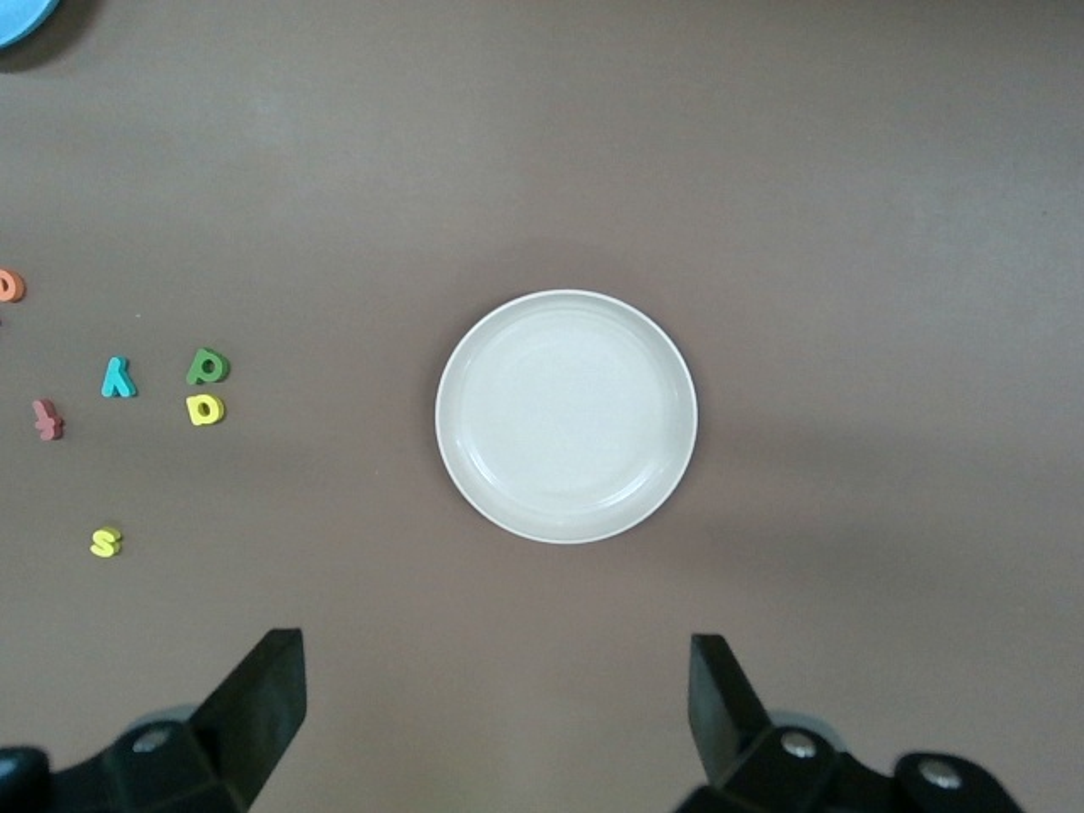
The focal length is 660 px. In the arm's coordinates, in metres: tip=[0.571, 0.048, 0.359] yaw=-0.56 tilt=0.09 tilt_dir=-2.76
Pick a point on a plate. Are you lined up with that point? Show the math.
Plate: at (566, 397)
Where the gripper would land: (552, 398)
Offset right in the image ≈ 0.011 m
Offset up in the image ≈ 0.001 m
Image right, in the arm's axes = (cos(yaw), sin(yaw)) = (cos(-0.56), sin(-0.56)) = (0.847, -0.531)
Image up, in the arm's axes = (-sin(yaw), cos(yaw)) = (0.531, 0.847)
Move = offset right · image right + offset up · image up = 0.011 · (0.847, -0.531) + 0.001 · (0.531, 0.847) = (0.010, -0.005) m
Goal = tip + move = (0.571, 0.048) + (0.010, -0.005) = (0.581, 0.043) m
Distance to move = √(0.010² + (-0.005)²) = 0.011 m
Lined up (within 0.02 m)? 0.011 < 0.02, so yes
